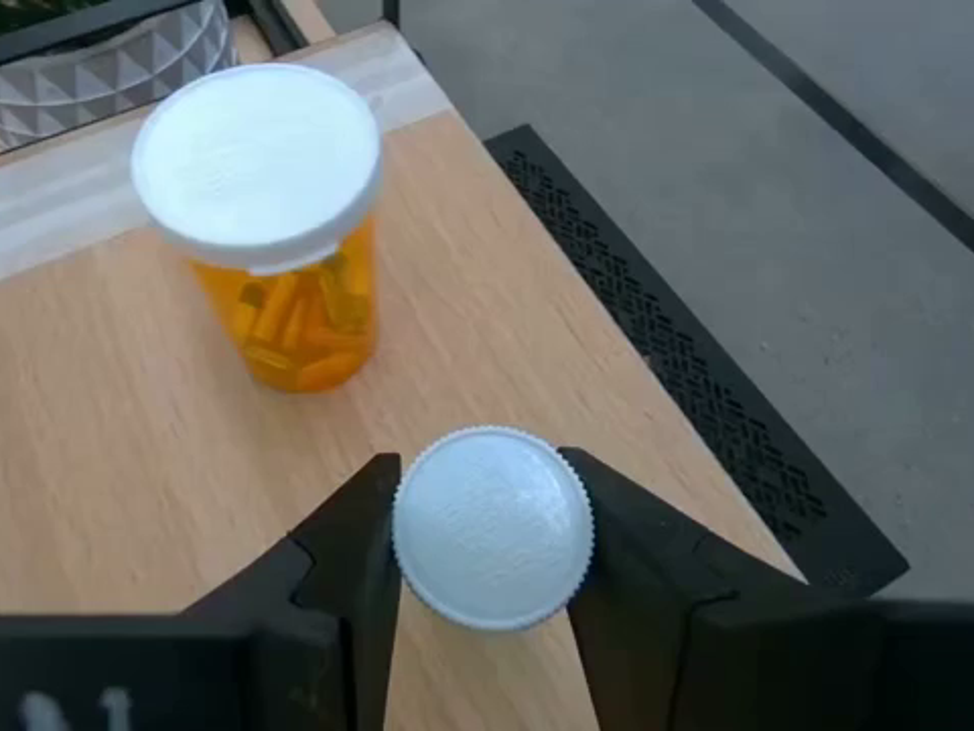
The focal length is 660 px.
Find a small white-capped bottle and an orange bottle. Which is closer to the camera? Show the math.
Small white-capped bottle: pixel (494, 524), depth ≈ 8.0 cm
Orange bottle: pixel (276, 228), depth ≈ 10.8 cm
Comparison: 8.0 < 10.8
Answer: small white-capped bottle
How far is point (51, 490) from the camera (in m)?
0.155
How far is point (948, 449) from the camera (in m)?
1.158
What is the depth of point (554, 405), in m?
0.163
